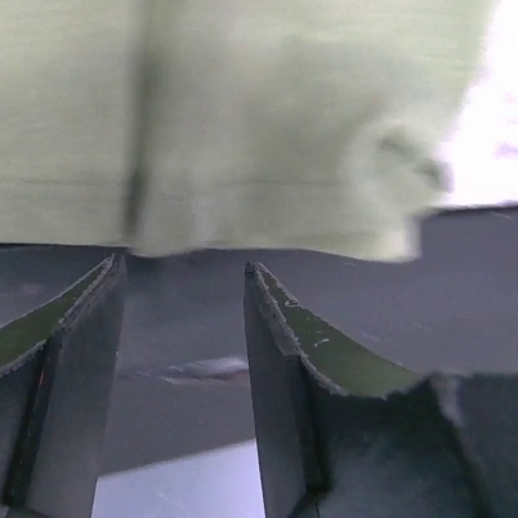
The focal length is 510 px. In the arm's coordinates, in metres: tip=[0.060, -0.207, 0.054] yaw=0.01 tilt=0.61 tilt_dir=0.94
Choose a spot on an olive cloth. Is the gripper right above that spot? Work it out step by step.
Olive cloth: pixel (152, 76)
Going straight down, the gripper lands at: (145, 217)
Offset right in the picture ≈ 0.006 m
Offset up in the picture ≈ 0.050 m
Picture right, in the arm's axes = (cos(yaw), sin(yaw)) = (cos(0.01), sin(0.01)) = (1.000, 0.010)
Picture up, in the arm's axes = (-sin(yaw), cos(yaw)) = (-0.010, 1.000)
Move = offset right * picture right + offset up * picture up = 0.006 * (1.000, 0.010) + 0.050 * (-0.010, 1.000) = (0.005, 0.050) m
Goal = tip + move = (0.060, -0.207) + (0.005, 0.050) = (0.065, -0.157) m
Length of the move = sqrt(0.005^2 + 0.050^2) = 0.050 m
Lined up (within 0.02 m)? 0.050 >= 0.02, so no
